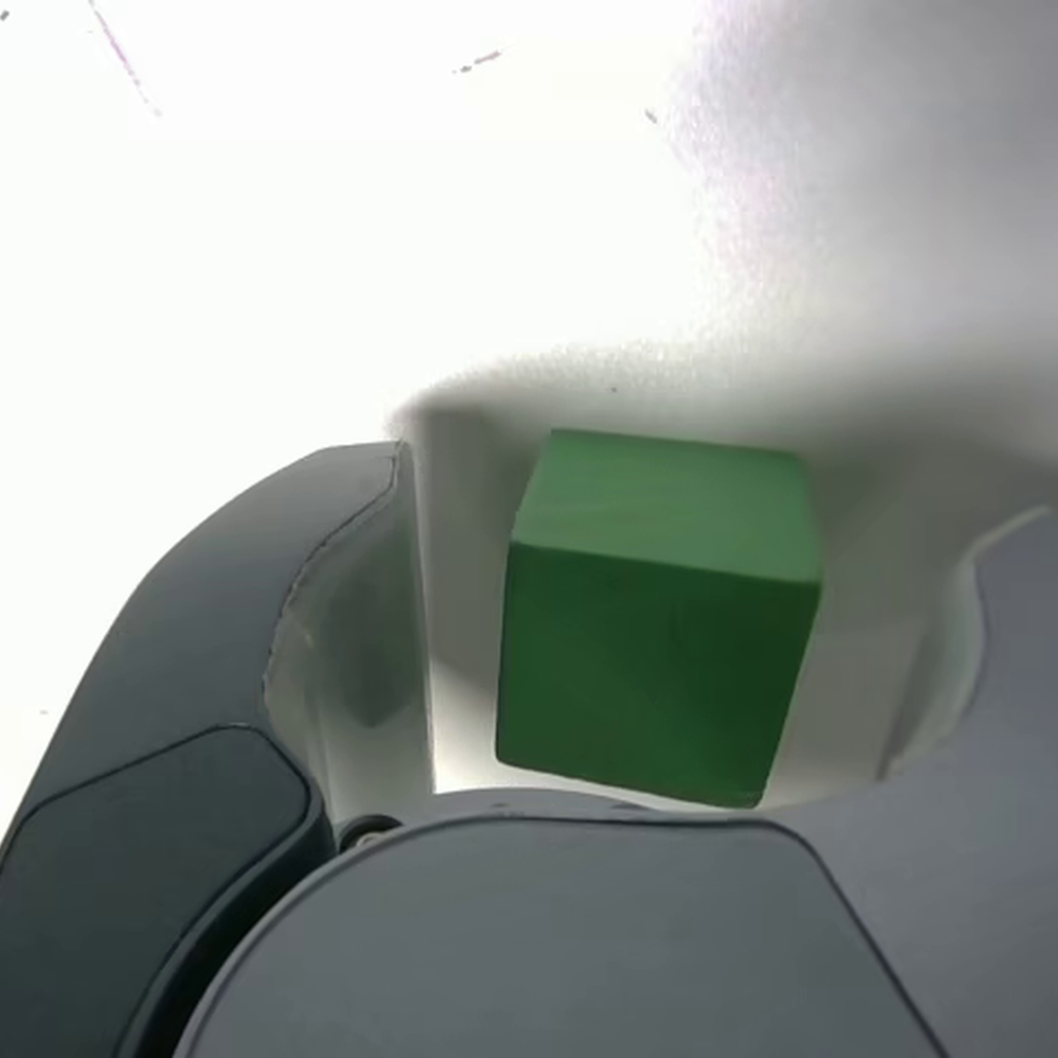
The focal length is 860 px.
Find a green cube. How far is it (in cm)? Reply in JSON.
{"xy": [662, 594], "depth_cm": 10.8}
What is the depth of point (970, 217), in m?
0.11
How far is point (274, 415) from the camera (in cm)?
16.1
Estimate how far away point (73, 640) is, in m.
0.21
